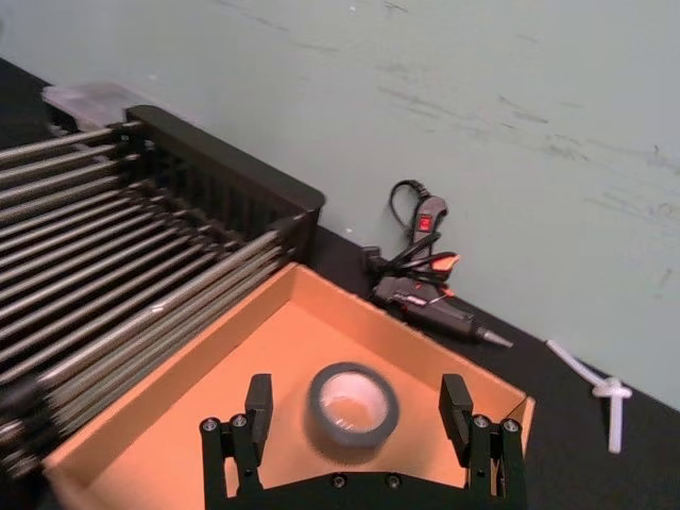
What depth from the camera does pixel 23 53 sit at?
609mm

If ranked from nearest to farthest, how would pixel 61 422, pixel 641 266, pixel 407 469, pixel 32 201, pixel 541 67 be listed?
pixel 61 422 < pixel 407 469 < pixel 541 67 < pixel 641 266 < pixel 32 201

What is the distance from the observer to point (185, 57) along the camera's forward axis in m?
0.453

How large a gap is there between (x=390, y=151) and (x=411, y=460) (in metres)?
0.251

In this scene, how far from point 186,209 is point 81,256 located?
0.101 meters

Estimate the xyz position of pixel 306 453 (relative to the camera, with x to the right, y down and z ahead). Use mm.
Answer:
(-22, 119, 257)

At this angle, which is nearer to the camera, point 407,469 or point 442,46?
point 407,469

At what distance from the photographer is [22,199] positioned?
13.34 inches

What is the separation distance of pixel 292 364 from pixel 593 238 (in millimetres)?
249

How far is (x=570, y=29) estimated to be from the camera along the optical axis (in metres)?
0.270

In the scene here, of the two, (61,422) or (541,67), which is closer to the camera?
(61,422)

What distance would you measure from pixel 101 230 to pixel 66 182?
0.048 metres

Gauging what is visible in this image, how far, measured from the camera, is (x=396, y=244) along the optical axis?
0.416 metres

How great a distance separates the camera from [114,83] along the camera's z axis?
1.748 feet

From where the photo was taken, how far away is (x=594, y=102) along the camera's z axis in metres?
0.281

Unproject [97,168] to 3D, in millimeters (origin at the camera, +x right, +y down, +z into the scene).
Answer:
(-220, -84, 373)

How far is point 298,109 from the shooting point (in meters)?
0.407
